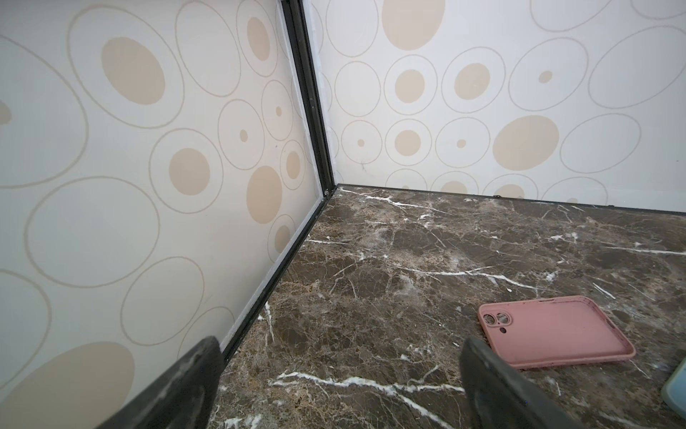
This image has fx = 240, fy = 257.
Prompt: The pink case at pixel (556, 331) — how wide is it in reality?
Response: 3.4 inches

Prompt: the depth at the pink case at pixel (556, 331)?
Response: 11.9 inches

